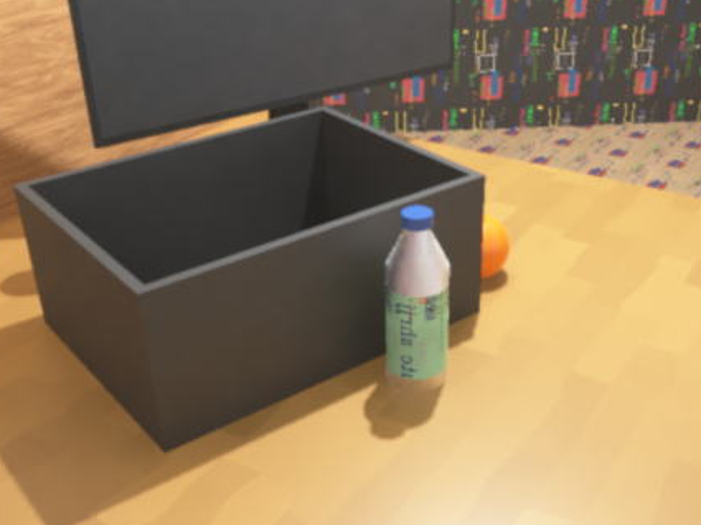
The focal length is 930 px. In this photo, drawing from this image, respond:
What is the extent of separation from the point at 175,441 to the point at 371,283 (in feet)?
0.813

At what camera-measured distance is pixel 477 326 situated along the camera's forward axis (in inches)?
41.09

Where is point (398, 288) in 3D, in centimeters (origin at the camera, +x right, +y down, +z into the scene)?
(4.6, 2.5, 88.9)

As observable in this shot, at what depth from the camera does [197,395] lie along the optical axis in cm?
86.5

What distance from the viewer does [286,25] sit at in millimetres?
1319

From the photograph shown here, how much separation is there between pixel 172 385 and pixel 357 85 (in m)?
0.715

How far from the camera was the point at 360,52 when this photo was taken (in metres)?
1.404

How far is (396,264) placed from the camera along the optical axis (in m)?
0.886

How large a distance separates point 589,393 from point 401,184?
340 mm

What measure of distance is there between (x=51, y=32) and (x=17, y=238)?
31.4 cm

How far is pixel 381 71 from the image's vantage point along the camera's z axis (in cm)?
144.0

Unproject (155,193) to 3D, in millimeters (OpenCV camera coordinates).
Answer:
(-225, -79, 1096)

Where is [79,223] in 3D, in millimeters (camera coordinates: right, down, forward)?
(-300, -43, 1053)

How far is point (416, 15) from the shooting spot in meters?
1.437

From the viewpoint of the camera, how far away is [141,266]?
1.119m

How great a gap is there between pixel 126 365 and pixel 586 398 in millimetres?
449

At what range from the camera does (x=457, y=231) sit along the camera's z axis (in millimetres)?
998
